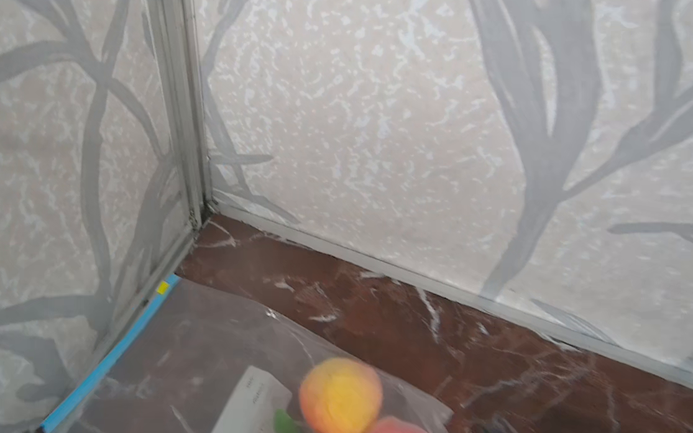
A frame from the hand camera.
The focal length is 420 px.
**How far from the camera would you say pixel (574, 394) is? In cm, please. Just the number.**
47.7

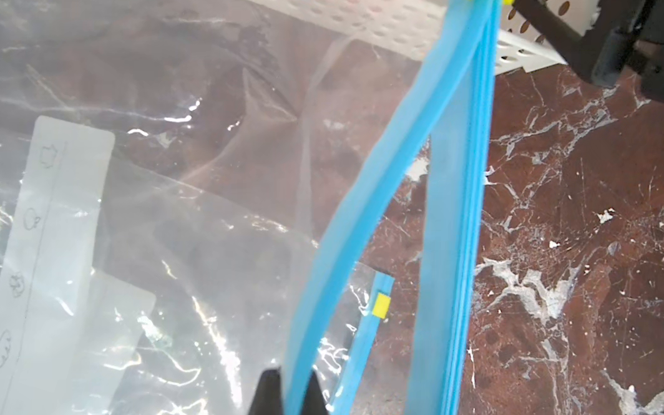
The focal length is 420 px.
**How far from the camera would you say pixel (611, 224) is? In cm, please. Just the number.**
35.0

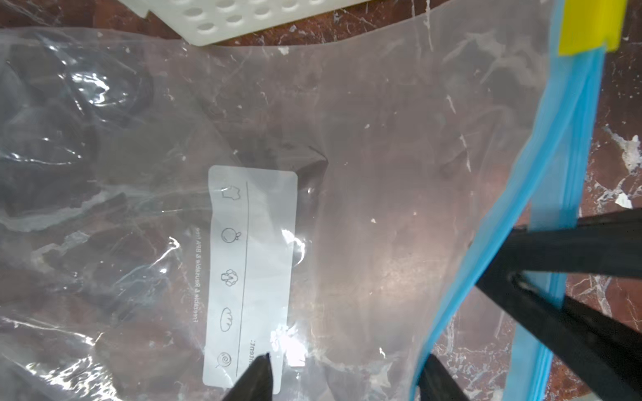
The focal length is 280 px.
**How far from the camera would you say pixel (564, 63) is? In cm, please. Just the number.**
6.4

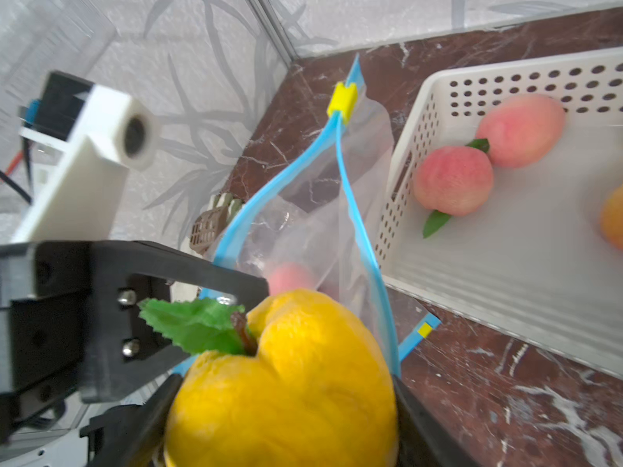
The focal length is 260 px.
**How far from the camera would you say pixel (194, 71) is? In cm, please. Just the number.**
54.6

